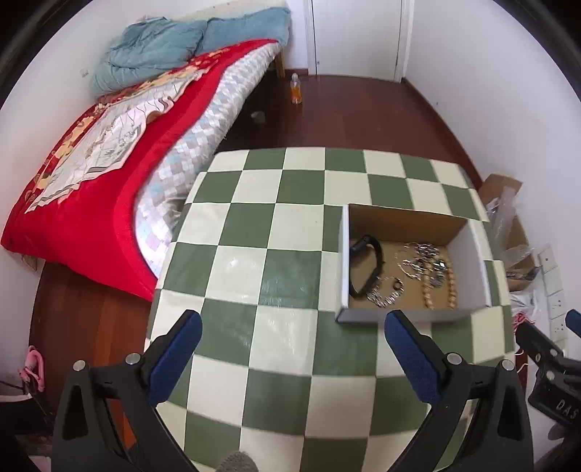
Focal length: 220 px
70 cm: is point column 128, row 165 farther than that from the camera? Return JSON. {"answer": false}
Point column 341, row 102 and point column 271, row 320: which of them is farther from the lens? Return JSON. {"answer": "point column 341, row 102"}
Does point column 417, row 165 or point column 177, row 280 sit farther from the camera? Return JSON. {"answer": "point column 417, row 165"}
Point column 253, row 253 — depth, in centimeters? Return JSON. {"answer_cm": 30.8}
